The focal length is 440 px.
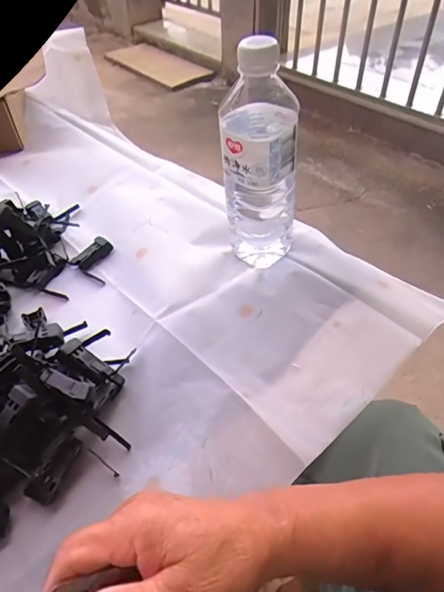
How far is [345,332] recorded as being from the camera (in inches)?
16.17

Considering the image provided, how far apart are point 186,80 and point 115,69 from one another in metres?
0.653

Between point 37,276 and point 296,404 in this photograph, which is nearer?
point 296,404

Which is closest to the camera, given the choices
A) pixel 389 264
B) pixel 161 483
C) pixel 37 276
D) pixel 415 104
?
pixel 161 483

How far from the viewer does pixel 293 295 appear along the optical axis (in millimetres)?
437

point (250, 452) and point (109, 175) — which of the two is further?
point (109, 175)

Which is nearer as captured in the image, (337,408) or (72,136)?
(337,408)

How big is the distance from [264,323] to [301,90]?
6.029 feet

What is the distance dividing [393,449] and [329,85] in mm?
1966

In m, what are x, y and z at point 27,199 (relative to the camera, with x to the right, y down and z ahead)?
(-0.264, -0.130, 0.599)

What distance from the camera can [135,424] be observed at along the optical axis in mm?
356

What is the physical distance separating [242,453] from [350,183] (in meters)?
1.472

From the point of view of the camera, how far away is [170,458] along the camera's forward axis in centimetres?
32.9

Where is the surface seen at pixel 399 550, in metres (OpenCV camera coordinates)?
(0.107, 0.153, 0.266)

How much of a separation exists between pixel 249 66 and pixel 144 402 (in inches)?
11.18

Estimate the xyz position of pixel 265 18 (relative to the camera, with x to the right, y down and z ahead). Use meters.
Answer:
(0.204, -1.285, 2.049)

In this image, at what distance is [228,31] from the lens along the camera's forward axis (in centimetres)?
217.0

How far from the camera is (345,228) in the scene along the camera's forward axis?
4.813 ft

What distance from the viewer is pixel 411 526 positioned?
0.268 meters

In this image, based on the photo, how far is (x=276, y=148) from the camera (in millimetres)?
375

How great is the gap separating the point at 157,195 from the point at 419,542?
437 millimetres

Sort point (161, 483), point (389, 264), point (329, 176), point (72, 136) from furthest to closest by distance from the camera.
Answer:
point (329, 176) > point (389, 264) > point (72, 136) > point (161, 483)

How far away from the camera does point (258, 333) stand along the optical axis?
0.409m
